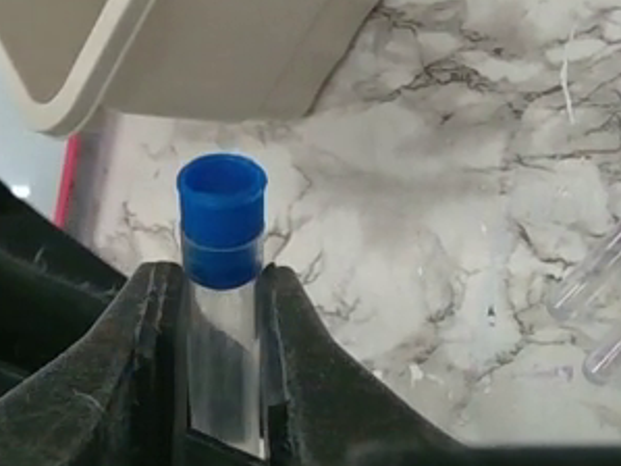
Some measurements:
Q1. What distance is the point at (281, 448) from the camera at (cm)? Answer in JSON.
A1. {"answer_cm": 8.0}

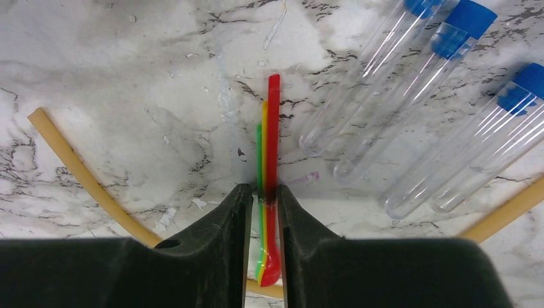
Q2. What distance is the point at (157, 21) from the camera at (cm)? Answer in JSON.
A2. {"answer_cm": 11.2}

